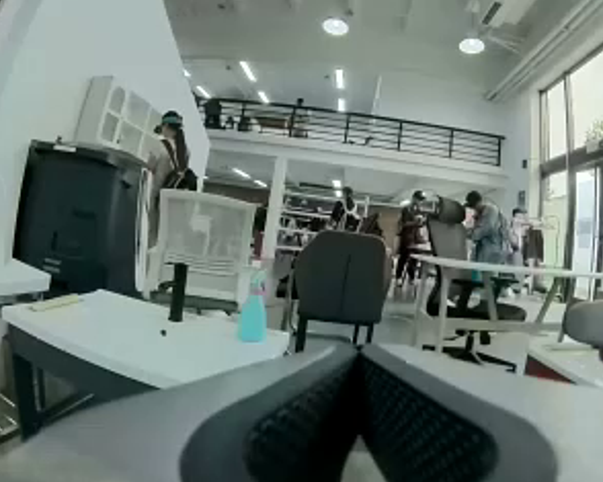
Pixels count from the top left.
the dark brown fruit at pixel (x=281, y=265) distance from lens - no dark brown fruit in this image
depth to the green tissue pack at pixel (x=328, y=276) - not in the image
